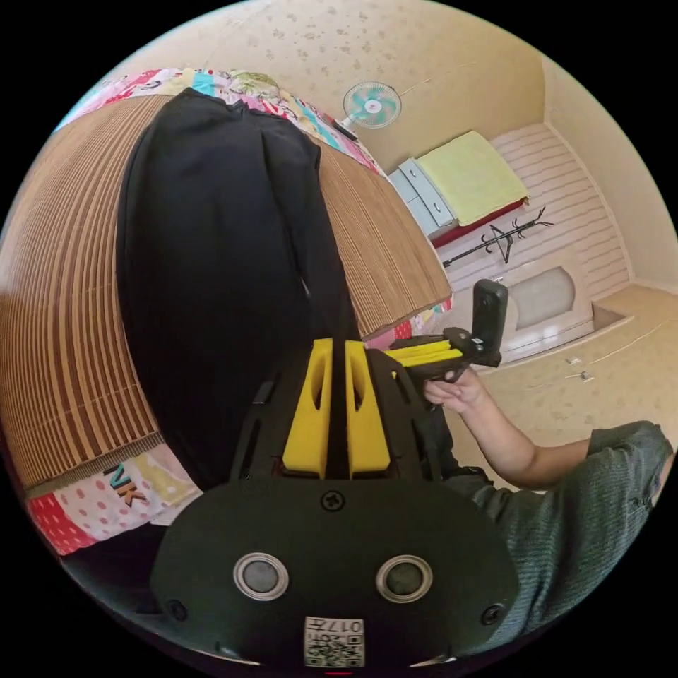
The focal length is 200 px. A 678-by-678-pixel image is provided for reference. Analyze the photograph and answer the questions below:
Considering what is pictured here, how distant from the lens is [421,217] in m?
2.172

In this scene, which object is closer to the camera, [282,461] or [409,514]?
[409,514]

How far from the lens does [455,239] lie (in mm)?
2512

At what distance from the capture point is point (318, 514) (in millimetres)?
43

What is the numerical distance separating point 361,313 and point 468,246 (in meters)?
3.083

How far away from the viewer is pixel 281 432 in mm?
70

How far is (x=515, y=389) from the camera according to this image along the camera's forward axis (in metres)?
1.265

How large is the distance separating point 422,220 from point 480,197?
87.8 centimetres

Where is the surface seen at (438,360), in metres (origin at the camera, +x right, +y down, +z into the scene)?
(0.107, 0.015, 0.207)

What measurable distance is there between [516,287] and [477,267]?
2.348 ft

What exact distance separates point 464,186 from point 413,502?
123.25 inches

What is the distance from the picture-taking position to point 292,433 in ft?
0.230

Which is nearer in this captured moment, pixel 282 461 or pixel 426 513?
pixel 426 513

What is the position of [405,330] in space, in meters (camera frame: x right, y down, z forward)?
(0.198, -0.050, 0.597)

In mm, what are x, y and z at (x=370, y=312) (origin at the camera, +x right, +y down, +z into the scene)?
(67, -81, 459)

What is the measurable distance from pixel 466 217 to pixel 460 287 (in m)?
1.127

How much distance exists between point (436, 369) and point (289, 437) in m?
0.186

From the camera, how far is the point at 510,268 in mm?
2197

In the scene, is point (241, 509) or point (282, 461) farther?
point (282, 461)

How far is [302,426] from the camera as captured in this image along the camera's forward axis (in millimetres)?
73

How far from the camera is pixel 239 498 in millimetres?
45
